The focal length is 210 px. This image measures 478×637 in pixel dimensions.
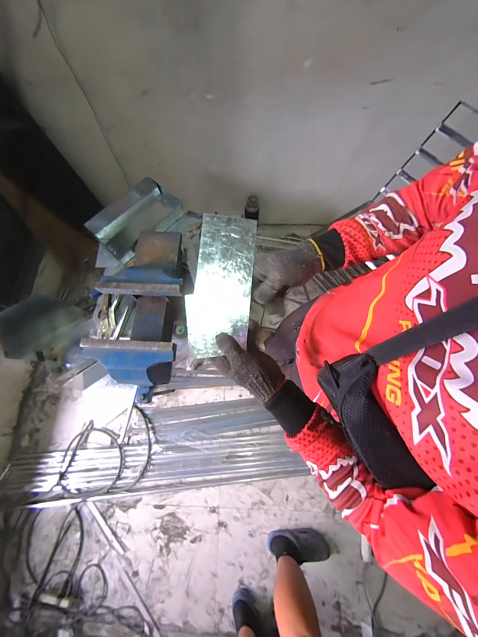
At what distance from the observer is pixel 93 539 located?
110.0 centimetres

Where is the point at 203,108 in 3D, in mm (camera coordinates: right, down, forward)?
(-161, -944, 968)

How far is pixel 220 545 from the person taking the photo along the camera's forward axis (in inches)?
43.27

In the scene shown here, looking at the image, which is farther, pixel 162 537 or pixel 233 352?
pixel 162 537

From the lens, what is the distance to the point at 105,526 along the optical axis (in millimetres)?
1110

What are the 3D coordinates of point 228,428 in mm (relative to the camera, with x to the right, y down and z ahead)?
(-60, 641, 1247)

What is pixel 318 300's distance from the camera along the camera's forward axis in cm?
58.0

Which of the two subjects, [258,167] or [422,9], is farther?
[258,167]

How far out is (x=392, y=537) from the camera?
24.0 centimetres

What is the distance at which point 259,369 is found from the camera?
33.6 centimetres

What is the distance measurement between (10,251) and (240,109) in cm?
141.2

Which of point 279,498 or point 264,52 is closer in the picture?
point 264,52

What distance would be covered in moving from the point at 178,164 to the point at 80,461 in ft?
5.720

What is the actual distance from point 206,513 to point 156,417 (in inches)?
21.89

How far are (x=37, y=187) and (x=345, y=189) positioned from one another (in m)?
1.743

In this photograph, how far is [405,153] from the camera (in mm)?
1112

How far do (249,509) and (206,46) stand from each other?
204.2 cm

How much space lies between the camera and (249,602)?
39.56 inches

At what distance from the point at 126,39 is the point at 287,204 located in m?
1.054

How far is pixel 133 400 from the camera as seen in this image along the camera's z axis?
1287mm

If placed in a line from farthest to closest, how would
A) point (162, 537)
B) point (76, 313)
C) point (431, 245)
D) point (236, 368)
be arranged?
1. point (76, 313)
2. point (162, 537)
3. point (236, 368)
4. point (431, 245)

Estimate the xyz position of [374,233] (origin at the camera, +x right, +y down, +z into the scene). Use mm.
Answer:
(222, -140, 353)

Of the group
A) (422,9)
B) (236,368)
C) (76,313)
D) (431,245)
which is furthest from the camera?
(76,313)
